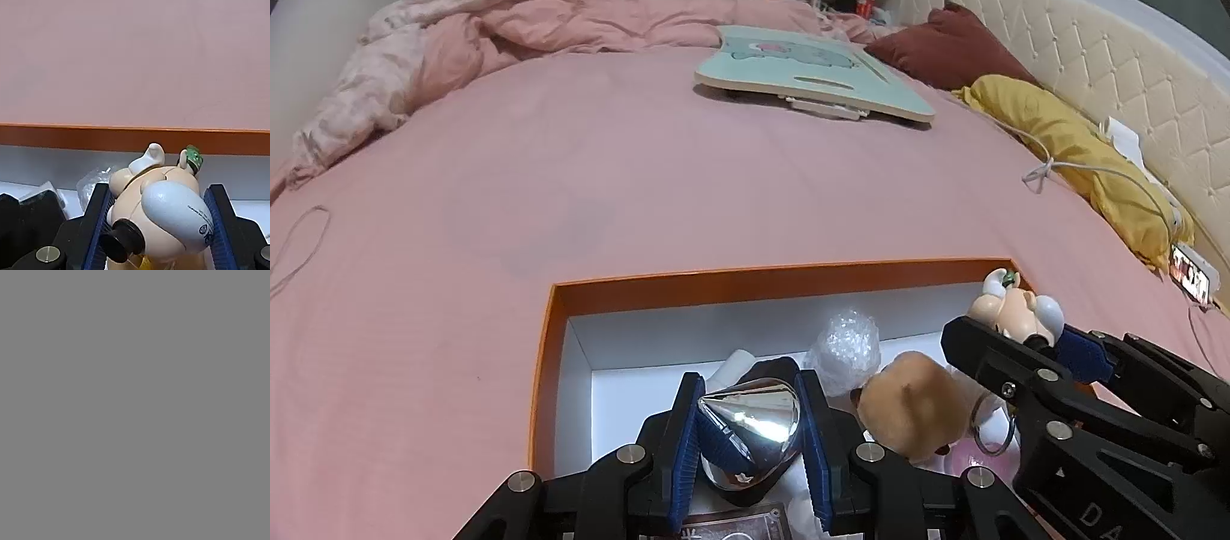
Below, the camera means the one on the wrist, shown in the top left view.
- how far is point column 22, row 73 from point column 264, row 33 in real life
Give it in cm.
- 28.1 centimeters.
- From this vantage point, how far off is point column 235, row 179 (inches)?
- 7.1 inches.
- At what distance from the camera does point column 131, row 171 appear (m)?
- 0.109 meters.
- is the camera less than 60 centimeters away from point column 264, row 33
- Yes.
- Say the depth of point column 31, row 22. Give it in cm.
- 44.5 centimeters.
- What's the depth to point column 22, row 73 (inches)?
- 13.6 inches.
